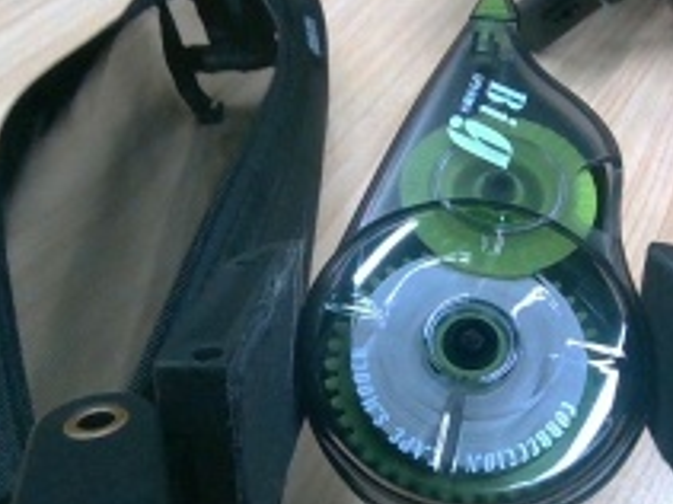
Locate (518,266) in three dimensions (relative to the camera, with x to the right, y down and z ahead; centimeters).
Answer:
(2.5, 0.2, 9.3)

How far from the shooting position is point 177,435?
7.3 cm

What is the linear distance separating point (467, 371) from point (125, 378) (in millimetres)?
163

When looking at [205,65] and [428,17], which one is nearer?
[205,65]

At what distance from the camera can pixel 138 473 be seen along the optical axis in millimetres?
63

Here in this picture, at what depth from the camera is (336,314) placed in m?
0.10

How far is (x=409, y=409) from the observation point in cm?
8.9

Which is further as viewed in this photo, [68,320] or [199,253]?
[68,320]

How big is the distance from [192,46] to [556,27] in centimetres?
15.1

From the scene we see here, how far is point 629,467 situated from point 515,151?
5.19 inches

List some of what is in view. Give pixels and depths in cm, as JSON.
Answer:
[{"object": "pouch", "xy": [132, 192], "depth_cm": 27.7}]

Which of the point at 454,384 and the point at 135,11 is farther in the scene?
the point at 135,11

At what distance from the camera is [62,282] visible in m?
0.26

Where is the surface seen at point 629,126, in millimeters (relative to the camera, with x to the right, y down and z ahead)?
(122, -53, 278)

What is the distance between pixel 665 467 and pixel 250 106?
0.706 feet

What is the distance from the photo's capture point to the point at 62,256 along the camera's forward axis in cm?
26.4

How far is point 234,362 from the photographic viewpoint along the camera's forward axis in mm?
73

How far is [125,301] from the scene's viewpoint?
0.813 ft
